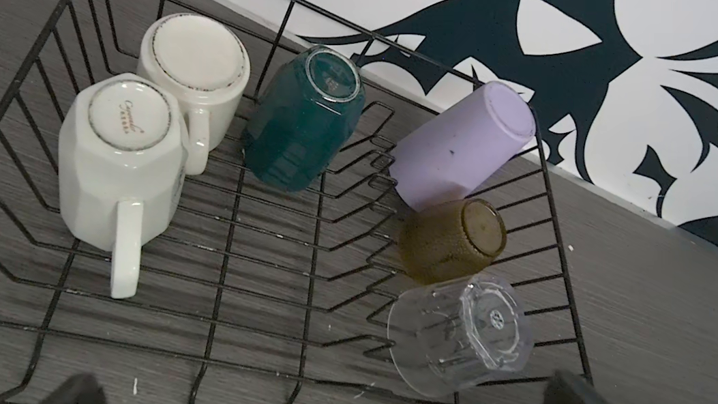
**Question:** What's the sideways direction that gets the gripper in line with the white mug at [194, 63]?
**Answer:** left

**Question:** I need the image direction: is the lilac tumbler up or down from the white mug at [194, 63] in this shot?
**Answer:** down

**Question:** If the teal mug at [298, 128] had to go to where the white mug at [194, 63] is, what would the move be in the camera's left/right, up/down and forward/back directions? Answer in centimeters. Use signs: + is right and up and forward.
**Answer:** (-7.6, 4.4, -1.7)

**Question:** To bring the lilac tumbler to the white mug at [194, 63], should the robot move it toward the left or the right side of the image?
**Answer:** left

